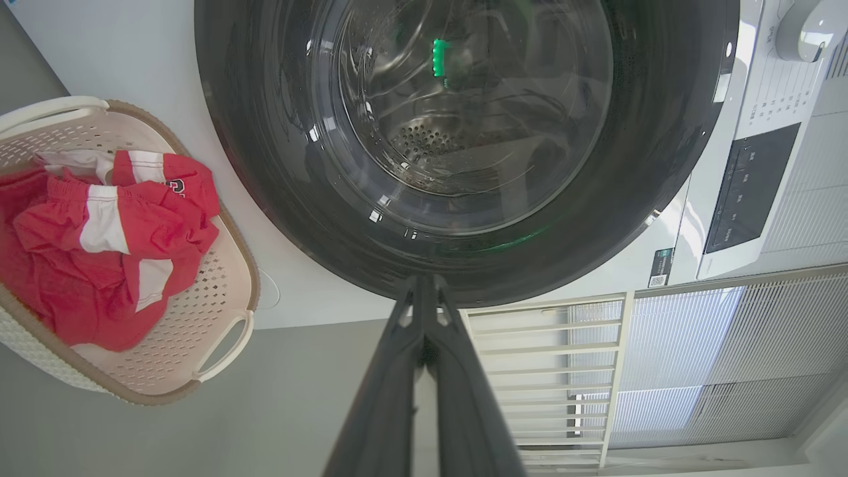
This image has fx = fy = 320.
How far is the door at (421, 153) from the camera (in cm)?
33.1
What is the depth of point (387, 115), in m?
0.381
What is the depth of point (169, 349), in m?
0.415
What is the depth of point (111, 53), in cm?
34.3
